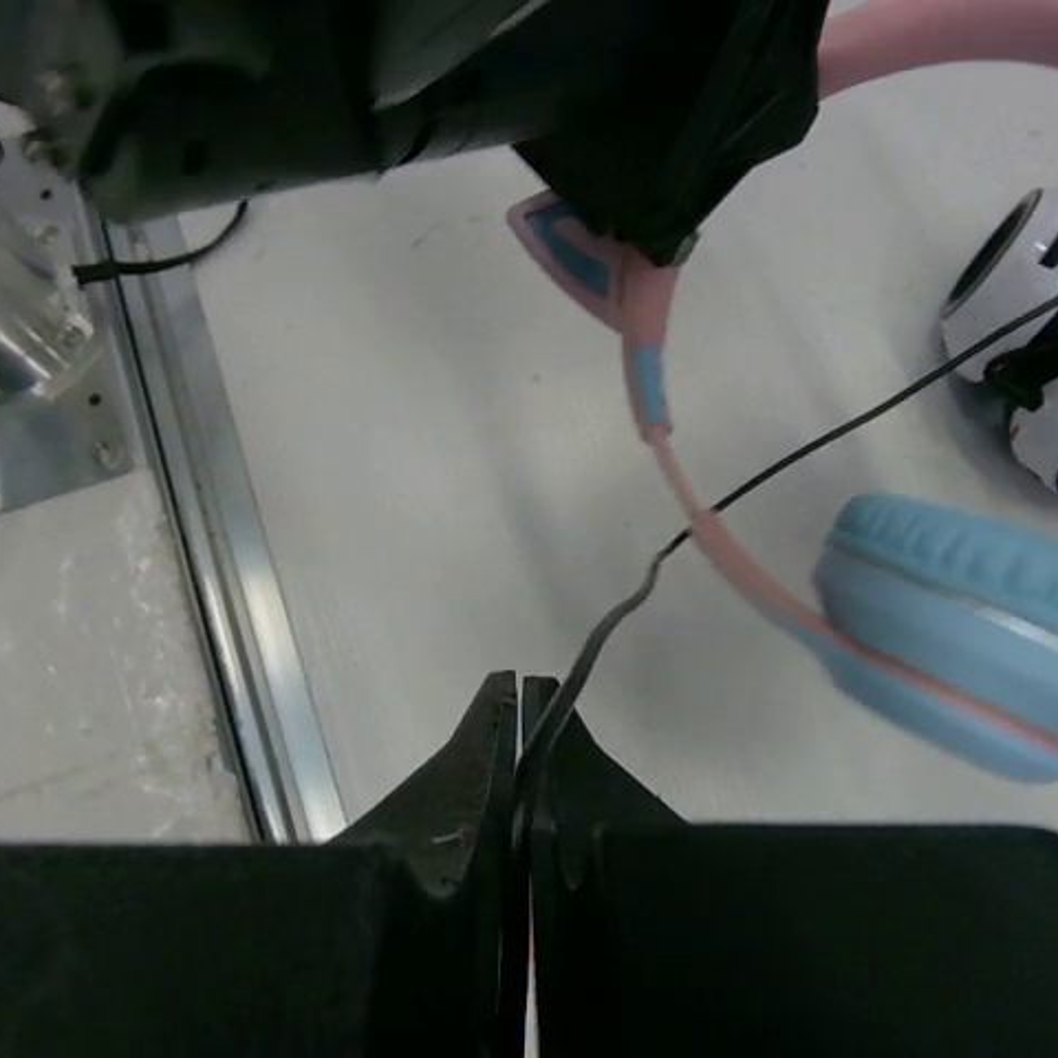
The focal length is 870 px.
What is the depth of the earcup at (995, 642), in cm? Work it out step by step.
Physical size ~ 5.6 cm
Opposite edges: (954, 752), (1035, 537)
Size in the image = sqrt((1035 - 954)**2 + (752 - 537)**2) = 230 px
Distance from the camera = focal length * physical size / size in the image = 870 * 5.6 / 230 = 21.2 cm
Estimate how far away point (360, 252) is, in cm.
44.0
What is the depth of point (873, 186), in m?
0.453
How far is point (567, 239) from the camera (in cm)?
25.1
